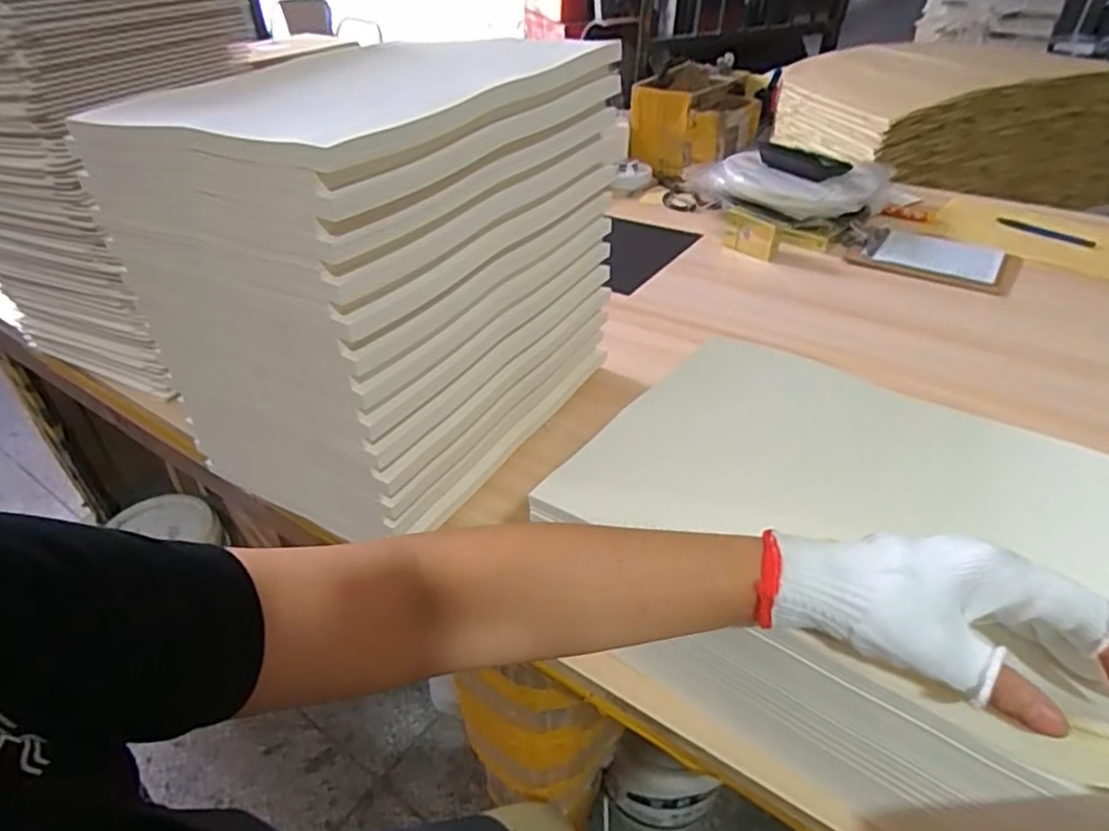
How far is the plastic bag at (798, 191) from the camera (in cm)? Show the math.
Edges: (688, 174), (883, 201)
Actual size ≈ 33.7 cm
Apparent size = √((883 − 688)² + (201 − 174)²) = 197 px
Focal length ≈ 670 px
Distance from the camera = focal length × actual size / apparent size = 670 × 33.7 / 197 = 114.6 cm
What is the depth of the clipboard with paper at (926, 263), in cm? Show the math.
Edges: (847, 242), (1006, 275)
Actual size ≈ 24.1 cm
Apparent size = √((1006 − 847)² + (275 − 242)²) = 162 px
Distance from the camera = focal length × actual size / apparent size = 670 × 24.1 / 162 = 99.7 cm
